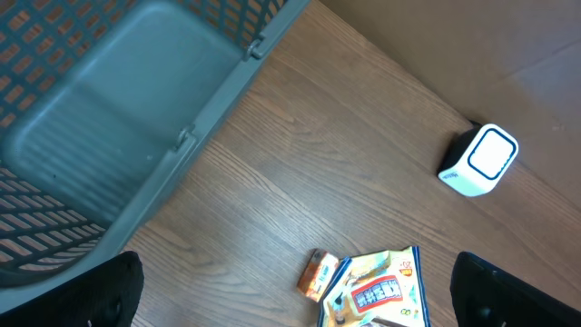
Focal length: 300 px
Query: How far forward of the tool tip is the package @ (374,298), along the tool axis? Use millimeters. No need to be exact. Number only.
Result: 264
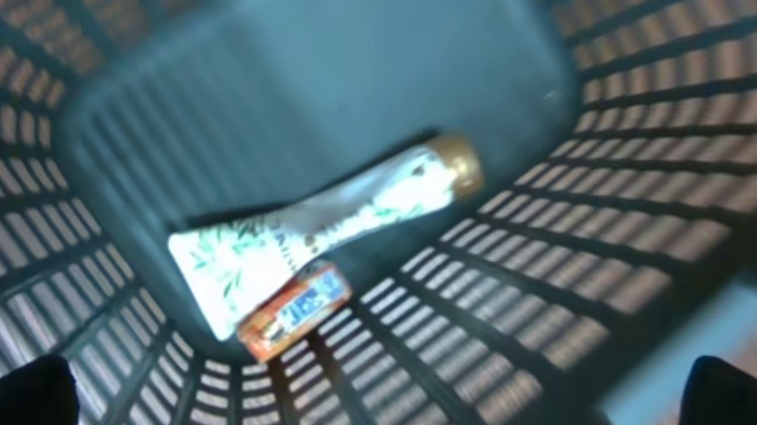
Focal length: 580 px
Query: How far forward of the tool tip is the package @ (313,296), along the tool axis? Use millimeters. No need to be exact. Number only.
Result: 231
